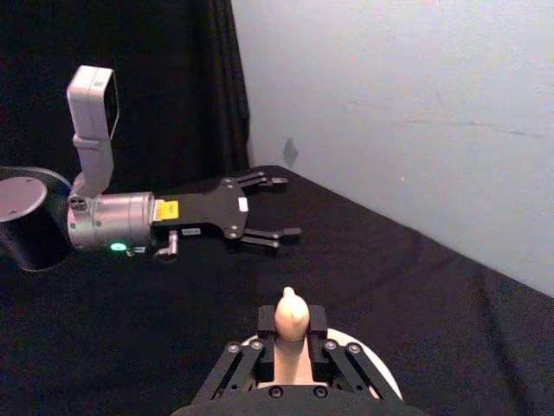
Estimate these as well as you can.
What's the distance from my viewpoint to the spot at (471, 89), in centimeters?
I'd estimate 40.5 cm.
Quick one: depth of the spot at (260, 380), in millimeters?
Close to 133 mm.
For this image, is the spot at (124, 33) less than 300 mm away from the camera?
No.
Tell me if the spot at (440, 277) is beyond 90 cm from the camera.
No.
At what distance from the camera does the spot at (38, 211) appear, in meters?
0.300 m.
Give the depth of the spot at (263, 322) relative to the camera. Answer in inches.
Around 5.8 in.
